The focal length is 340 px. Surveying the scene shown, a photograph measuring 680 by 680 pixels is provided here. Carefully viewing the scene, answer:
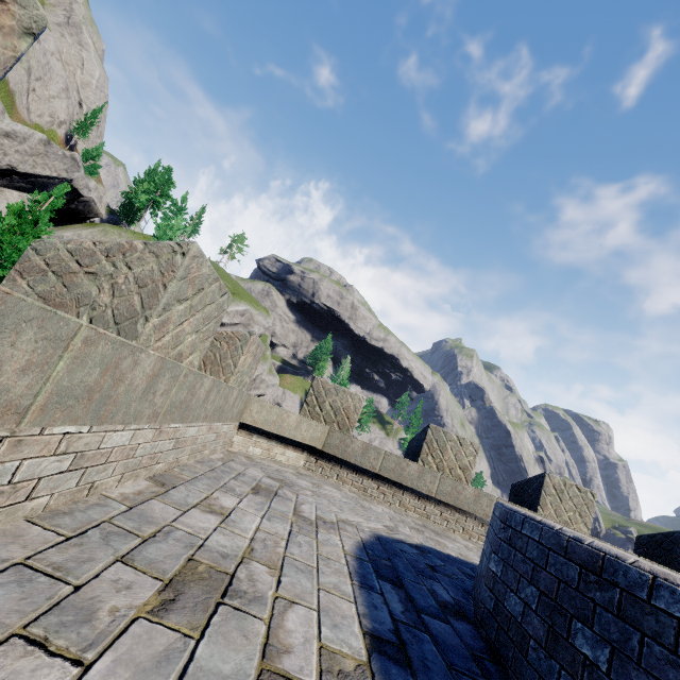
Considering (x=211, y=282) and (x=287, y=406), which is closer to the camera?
(x=211, y=282)

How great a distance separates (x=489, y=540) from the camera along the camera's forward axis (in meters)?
3.52

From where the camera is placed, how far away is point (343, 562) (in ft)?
9.84

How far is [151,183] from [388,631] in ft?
193

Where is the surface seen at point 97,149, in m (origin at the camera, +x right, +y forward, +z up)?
(-34.23, 47.94, 26.89)

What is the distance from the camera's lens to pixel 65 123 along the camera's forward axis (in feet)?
173

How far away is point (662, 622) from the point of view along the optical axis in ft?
5.01

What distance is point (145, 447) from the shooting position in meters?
2.85

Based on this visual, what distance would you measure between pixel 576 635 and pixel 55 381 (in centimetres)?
303

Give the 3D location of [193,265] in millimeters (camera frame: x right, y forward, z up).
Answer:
(-1273, 2963, 653)

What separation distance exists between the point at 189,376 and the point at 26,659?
2157 mm

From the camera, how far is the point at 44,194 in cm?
1042

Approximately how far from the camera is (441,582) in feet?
12.1

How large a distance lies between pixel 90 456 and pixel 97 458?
0.09 metres

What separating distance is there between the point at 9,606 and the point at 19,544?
1.51 feet

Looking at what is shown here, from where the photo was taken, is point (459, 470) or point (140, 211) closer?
point (459, 470)

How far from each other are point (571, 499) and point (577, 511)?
0.28 m

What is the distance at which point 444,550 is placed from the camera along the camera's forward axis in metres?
5.21

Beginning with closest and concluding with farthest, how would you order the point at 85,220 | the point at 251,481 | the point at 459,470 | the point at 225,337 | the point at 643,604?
the point at 643,604 → the point at 251,481 → the point at 225,337 → the point at 459,470 → the point at 85,220

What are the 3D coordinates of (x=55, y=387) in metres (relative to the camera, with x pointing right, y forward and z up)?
(-1.36, 1.63, -0.23)

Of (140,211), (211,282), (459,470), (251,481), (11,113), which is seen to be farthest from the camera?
(140,211)

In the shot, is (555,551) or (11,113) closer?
(555,551)

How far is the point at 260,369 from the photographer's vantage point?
5550 centimetres
